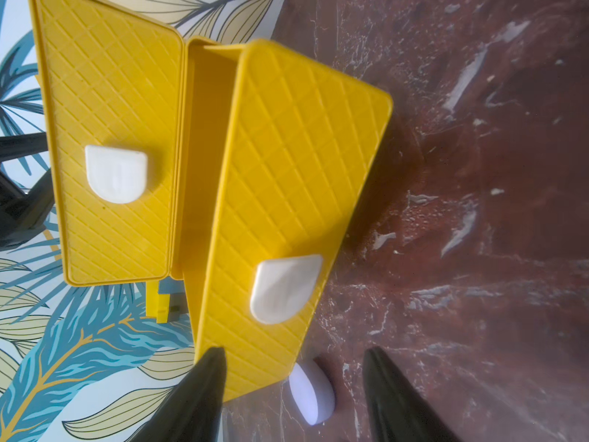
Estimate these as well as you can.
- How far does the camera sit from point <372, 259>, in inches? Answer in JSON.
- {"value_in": 8.5}
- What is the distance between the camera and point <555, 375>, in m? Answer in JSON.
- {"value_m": 0.117}
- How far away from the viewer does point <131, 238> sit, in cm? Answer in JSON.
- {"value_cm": 20.0}
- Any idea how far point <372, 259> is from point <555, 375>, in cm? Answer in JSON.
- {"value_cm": 11.8}
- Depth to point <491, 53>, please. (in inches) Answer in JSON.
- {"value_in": 5.6}
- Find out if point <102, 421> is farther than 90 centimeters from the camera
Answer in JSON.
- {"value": false}
